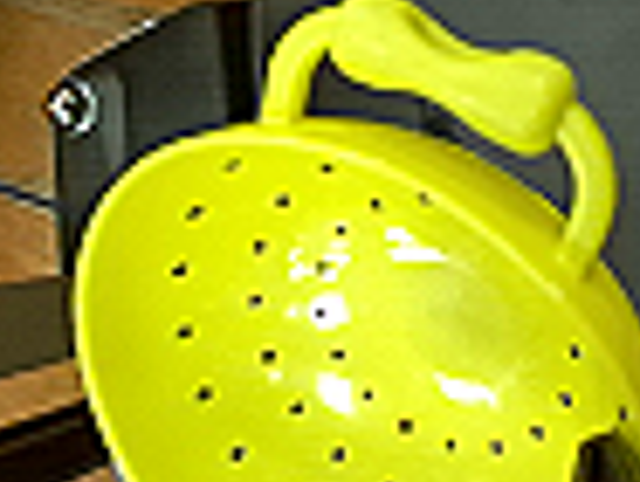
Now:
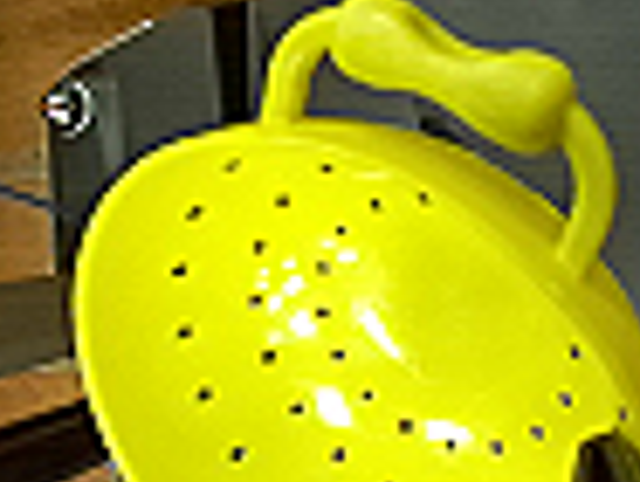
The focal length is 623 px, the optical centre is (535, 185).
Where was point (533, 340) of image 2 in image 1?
moved
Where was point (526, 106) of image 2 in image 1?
moved
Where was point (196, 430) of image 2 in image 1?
moved
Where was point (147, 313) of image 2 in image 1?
moved
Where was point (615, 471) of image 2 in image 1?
on the gripper
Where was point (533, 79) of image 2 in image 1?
moved
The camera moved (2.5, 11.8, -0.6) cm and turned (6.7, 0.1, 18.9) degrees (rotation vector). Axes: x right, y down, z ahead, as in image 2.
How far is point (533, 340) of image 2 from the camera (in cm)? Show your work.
Match in image 1: it moved, so can't triangulate
Estimated depth ≈ 13.5 cm
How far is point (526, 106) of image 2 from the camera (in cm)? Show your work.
Match in image 1: it moved, so can't triangulate
Estimated depth ≈ 11.9 cm
